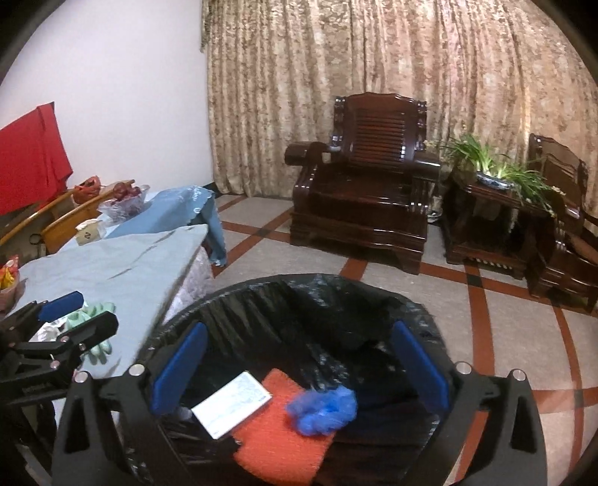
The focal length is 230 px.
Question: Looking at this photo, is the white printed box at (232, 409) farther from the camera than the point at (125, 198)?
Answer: No

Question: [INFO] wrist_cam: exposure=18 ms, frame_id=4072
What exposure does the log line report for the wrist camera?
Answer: The log line reports an exposure of 18 ms.

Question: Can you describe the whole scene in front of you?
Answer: I'm looking at a room with patterned curtains, dark wooden furniture and a pale tiled floor crossed by reddish-brown bands. Close to me is an open container lined with black plastic and holding a few discarded-looking items. On the left, a cloth-covered surface has assorted items on it, and a red cloth hangs near the white wall.

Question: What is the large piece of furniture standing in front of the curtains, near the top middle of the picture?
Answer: It is a dark brown wooden armchair with a slatted back.

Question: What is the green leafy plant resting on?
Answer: The plant is in a pot on a small dark wooden table.

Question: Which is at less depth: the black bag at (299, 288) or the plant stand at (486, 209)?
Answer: The black bag is nearer.

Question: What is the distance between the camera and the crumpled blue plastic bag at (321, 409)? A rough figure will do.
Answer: Roughly 0.22 metres.

